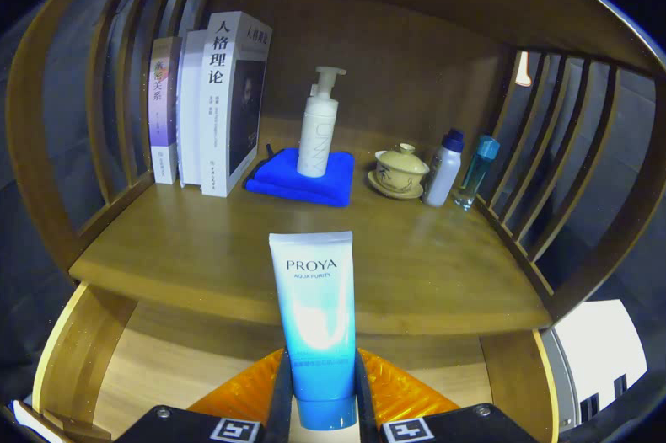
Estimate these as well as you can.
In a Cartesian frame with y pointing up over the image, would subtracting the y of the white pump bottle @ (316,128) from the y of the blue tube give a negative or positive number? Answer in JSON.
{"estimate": "negative"}
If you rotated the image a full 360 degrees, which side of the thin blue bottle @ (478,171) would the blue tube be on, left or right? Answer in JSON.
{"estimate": "left"}
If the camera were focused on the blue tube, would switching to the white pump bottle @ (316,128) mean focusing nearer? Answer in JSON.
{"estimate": "no"}
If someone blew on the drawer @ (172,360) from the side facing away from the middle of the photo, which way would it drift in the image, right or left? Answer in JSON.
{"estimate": "right"}
